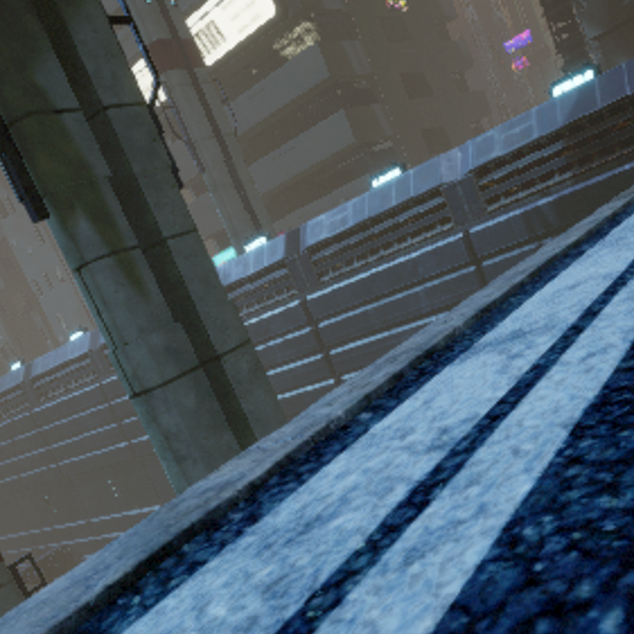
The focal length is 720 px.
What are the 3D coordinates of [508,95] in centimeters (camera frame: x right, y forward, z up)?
(1597, 6322, 1778)

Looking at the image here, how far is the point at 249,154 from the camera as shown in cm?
3937

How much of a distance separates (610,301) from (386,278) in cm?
1955

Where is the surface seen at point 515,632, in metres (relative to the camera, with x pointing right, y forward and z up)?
(0.21, 0.71, -0.33)

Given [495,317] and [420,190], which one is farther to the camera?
[420,190]

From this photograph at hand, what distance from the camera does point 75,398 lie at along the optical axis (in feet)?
105

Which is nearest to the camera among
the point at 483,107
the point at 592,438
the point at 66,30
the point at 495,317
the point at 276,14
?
the point at 592,438

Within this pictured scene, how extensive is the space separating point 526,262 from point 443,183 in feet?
55.9

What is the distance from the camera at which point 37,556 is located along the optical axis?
127 ft

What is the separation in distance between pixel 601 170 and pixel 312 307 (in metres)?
9.43

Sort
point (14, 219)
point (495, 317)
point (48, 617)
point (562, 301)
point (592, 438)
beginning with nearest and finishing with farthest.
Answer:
1. point (592, 438)
2. point (48, 617)
3. point (562, 301)
4. point (495, 317)
5. point (14, 219)

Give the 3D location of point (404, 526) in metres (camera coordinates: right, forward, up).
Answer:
(0.14, 1.11, -0.34)

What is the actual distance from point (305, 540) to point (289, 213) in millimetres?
38102

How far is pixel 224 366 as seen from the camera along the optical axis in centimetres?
1028

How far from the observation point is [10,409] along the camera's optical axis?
120ft

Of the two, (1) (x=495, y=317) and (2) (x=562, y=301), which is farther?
(1) (x=495, y=317)

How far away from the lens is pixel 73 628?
4.31 ft

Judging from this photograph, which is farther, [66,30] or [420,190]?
[420,190]

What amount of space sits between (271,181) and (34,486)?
1969cm

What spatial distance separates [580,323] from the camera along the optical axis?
6.67 feet

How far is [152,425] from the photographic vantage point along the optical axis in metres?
9.48

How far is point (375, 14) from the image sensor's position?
1554 inches

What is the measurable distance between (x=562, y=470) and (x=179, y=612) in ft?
2.23
